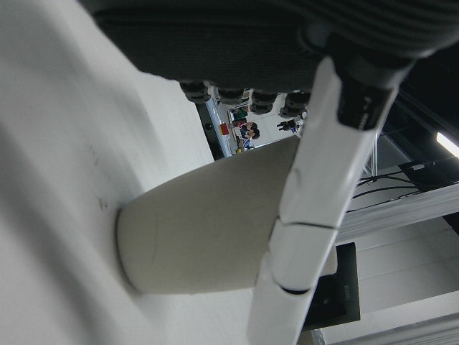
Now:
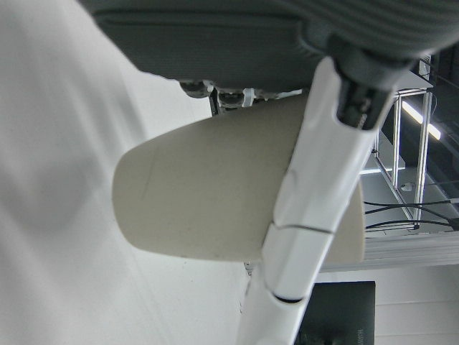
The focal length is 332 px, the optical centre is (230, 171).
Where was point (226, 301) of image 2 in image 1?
[244, 294]
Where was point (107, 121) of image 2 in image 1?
hidden
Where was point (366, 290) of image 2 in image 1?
[347, 250]
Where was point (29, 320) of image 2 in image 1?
out of view
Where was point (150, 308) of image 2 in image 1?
[214, 324]
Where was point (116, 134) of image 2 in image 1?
hidden
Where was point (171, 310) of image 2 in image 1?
[223, 319]
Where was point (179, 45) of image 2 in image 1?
on the gripper
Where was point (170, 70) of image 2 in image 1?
on the gripper
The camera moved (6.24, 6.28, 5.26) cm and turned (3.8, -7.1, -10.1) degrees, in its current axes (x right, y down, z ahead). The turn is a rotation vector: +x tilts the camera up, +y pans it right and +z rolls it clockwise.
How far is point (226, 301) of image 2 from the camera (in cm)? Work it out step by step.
Same point in image 1: (244, 294)
Lens distortion: small
Without the rotation = (244, 294) rotated by (-3.8, 7.1, 10.1) degrees = (262, 325)
Shift in x = 262 − 226 = 36 px
Pixels from centre = 262 − 230 = 32 px
Depth = (focal length × move right − pixels from centre × move ahead) / shift = (332 × 6.24 − 32 × 5.26) / 36 = (2071.68 − 168.32) / 36 = 1903.36 / 36 = 52.9 cm
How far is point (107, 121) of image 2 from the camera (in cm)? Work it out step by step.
Same point in image 1: hidden, so can't triangulate
Estimated depth ≈ 24.8 cm
